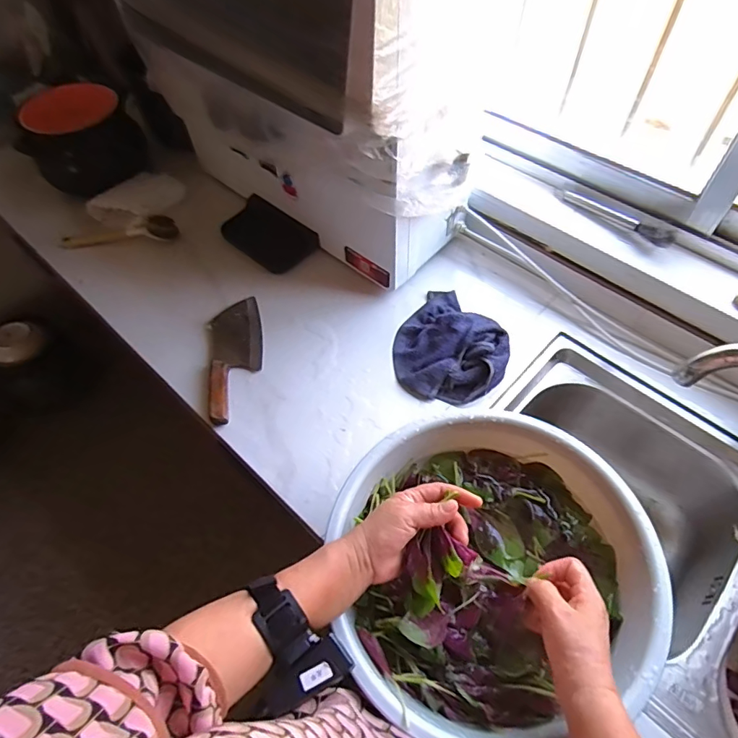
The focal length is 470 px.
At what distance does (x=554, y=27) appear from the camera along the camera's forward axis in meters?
0.734

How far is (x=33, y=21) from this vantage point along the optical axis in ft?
3.724

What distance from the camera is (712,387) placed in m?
0.695

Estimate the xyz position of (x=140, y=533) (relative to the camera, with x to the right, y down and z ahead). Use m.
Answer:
(-0.679, 0.491, 1.412)

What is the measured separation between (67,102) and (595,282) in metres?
0.978

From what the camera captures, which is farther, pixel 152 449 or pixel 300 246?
pixel 152 449

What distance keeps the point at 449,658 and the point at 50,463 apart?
135.3cm

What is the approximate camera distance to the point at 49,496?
4.442 ft

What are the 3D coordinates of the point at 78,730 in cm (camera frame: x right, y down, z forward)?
(-15.8, 19.7, 25.5)

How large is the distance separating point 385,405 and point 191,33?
0.569 metres

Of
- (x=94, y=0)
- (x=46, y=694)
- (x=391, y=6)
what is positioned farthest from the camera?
(x=94, y=0)

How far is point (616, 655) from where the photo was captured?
438 mm

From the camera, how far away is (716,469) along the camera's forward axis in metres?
0.703

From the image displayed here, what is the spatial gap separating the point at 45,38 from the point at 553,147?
120.0 centimetres

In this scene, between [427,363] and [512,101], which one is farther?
[512,101]

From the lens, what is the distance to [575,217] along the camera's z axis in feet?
2.588

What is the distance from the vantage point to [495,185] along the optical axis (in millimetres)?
822

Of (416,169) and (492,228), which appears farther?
(492,228)

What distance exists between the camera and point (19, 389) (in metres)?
1.376

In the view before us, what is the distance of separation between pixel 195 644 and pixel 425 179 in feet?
1.977

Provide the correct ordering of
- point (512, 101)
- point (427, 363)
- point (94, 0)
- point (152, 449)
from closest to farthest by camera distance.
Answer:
point (427, 363)
point (512, 101)
point (94, 0)
point (152, 449)

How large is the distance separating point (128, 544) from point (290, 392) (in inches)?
40.29

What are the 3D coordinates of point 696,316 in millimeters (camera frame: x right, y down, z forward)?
(484, -77, 690)
